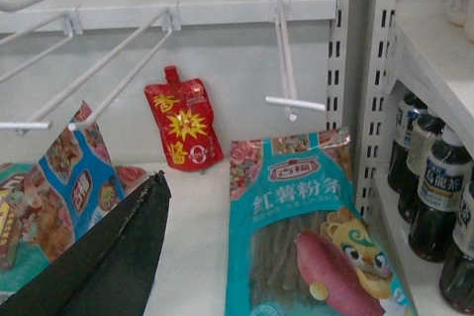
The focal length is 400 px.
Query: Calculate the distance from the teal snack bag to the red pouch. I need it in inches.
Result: Approx. 10.9 in
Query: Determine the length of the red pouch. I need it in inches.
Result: Approx. 7.0 in
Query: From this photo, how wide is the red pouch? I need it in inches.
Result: Approx. 3.5 in
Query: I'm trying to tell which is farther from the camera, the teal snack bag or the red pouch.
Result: The red pouch
